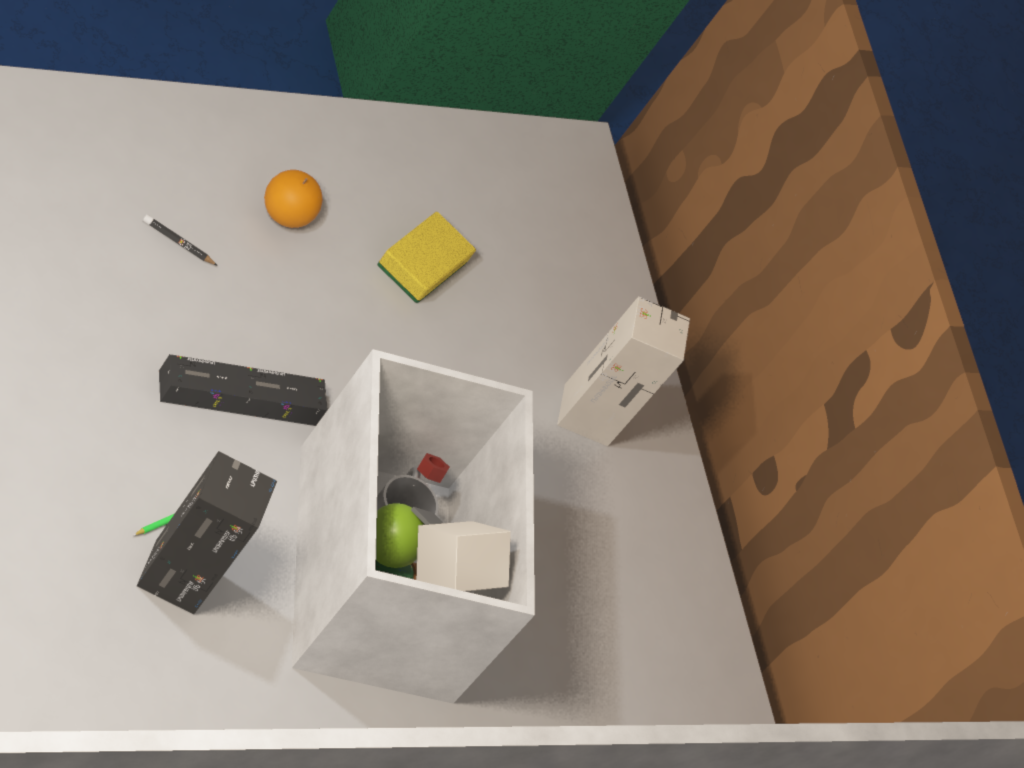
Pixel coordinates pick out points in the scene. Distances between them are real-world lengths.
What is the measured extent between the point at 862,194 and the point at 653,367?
12.84 inches

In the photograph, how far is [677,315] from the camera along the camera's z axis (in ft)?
12.473

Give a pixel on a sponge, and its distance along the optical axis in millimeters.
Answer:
[426, 257], 3914 millimeters

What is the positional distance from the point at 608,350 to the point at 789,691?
47.8cm

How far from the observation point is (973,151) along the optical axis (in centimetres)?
564.7

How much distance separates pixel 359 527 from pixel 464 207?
0.712 metres

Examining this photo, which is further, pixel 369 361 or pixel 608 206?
pixel 608 206

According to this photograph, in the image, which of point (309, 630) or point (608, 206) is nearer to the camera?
point (309, 630)

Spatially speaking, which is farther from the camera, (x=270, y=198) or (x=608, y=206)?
(x=608, y=206)

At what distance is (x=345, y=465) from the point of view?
354.1 centimetres

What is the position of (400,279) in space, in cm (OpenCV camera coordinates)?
(-13.9, -13.0, 390.3)

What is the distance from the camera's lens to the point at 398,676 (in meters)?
3.561

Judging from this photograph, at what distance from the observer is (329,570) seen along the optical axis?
350.3 cm

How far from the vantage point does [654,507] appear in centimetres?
390.2

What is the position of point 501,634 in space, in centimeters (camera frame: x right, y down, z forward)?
(-1.2, 27.9, 348.4)

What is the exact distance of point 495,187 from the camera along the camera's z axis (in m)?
4.075

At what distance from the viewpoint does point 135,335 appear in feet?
12.129

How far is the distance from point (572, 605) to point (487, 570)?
31.0 centimetres
